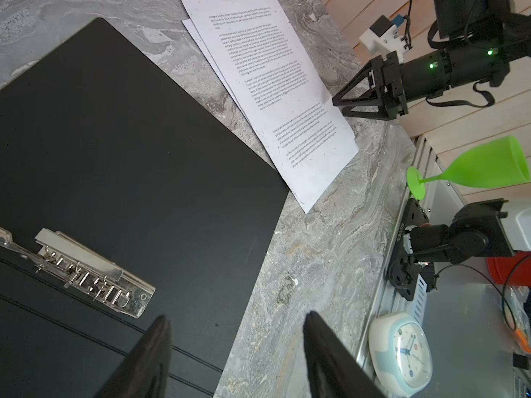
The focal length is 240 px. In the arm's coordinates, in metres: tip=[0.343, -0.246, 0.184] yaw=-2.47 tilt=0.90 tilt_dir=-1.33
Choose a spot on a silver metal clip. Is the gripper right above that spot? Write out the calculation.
Silver metal clip: at (64, 258)
Where the gripper would land: (152, 297)
Error right in the image ≈ -0.076 m
Error up in the image ≈ 0.032 m
Image right, in the arm's axes = (cos(yaw), sin(yaw)) = (cos(-2.47), sin(-2.47)) = (-0.783, -0.622)
Image up, in the arm's axes = (-sin(yaw), cos(yaw)) = (0.622, -0.783)
Move = error right × image right + error up × image up = -0.076 × (-0.783, -0.622) + 0.032 × (0.622, -0.783) = (0.079, 0.022) m
Target = tip + move = (0.343, -0.246) + (0.079, 0.022) = (0.422, -0.224) m
Distance to move = √(0.079² + 0.022²) = 0.082 m
Lined up (within 0.02 m)? 0.082 ≥ 0.02, so no
